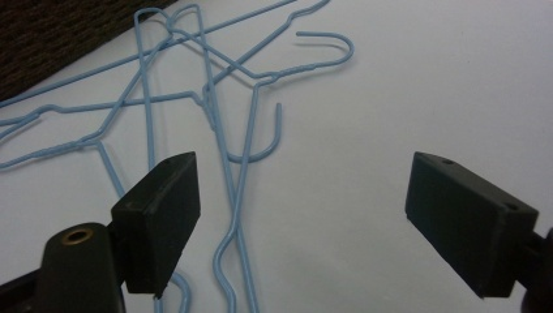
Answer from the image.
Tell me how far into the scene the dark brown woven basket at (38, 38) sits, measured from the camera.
approx. 28 centimetres
